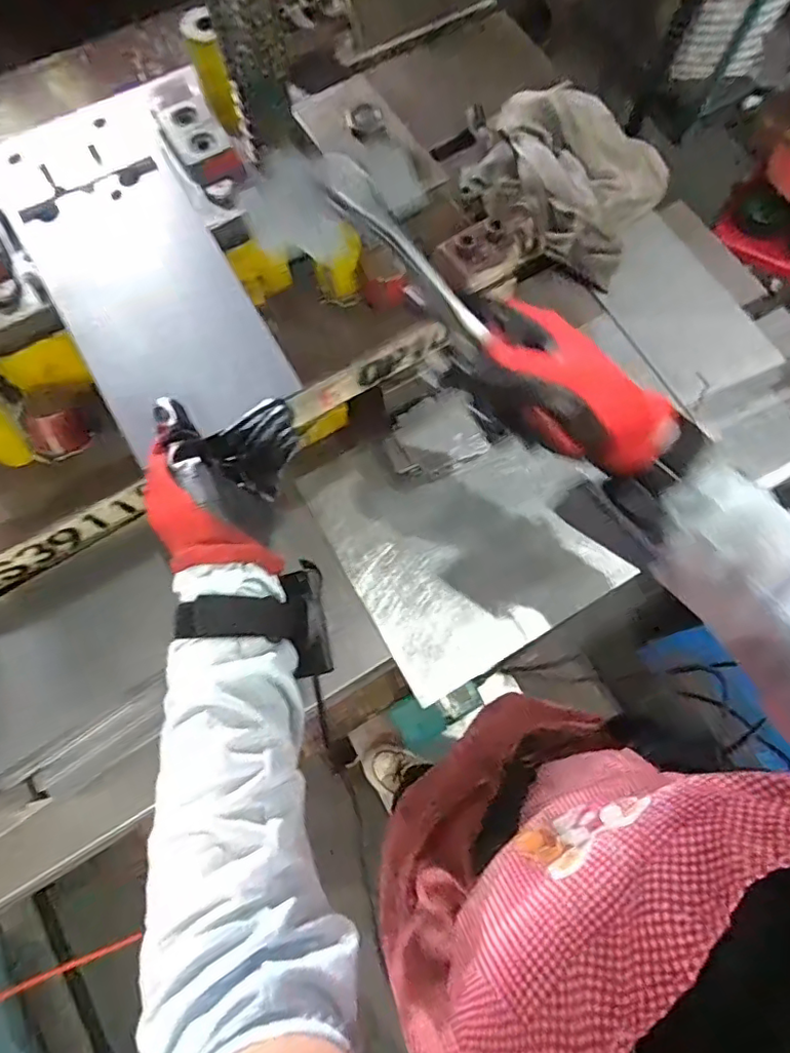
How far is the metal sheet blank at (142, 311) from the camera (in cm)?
41.0
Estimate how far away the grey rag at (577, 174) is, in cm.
65.8
